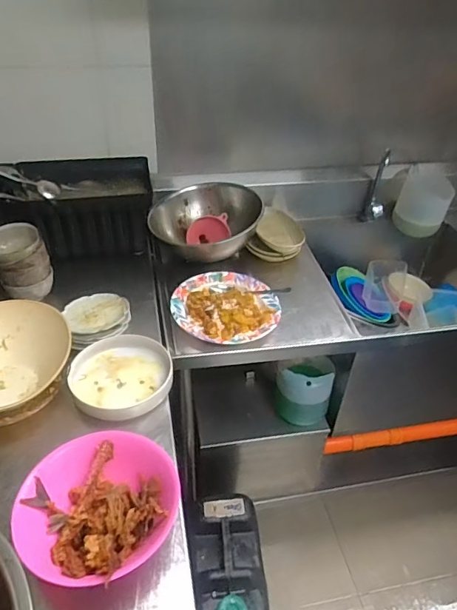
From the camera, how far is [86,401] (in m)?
0.84

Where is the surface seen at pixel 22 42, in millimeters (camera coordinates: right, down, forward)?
(-473, -602, 1073)

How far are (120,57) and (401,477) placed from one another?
1492mm

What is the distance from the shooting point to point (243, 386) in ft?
4.58

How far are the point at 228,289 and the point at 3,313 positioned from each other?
1.582ft

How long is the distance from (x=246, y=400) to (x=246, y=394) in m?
0.02

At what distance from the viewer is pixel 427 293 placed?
1.44m

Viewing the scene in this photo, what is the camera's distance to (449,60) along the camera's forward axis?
1.44 meters

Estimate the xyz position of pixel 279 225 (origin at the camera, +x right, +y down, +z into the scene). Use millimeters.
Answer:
(142, -223, 1313)

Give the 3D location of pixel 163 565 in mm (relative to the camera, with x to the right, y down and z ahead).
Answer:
(-88, 353, 635)

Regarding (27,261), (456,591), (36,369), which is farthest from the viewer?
(456,591)

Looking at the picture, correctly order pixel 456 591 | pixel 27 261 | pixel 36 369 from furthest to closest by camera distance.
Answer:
pixel 456 591 > pixel 27 261 > pixel 36 369

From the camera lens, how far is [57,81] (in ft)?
3.71

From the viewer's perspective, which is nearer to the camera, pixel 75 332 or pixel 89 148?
pixel 75 332

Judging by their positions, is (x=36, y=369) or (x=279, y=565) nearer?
(x=36, y=369)

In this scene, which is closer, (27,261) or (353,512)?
(27,261)

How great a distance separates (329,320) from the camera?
1.09m

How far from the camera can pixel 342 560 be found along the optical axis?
4.665 feet

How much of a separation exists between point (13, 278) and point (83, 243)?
22.0cm

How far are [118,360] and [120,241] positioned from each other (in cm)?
39.7

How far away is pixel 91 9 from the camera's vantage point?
1.05 meters

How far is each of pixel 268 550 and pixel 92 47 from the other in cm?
145.7

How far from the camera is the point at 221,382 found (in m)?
1.42
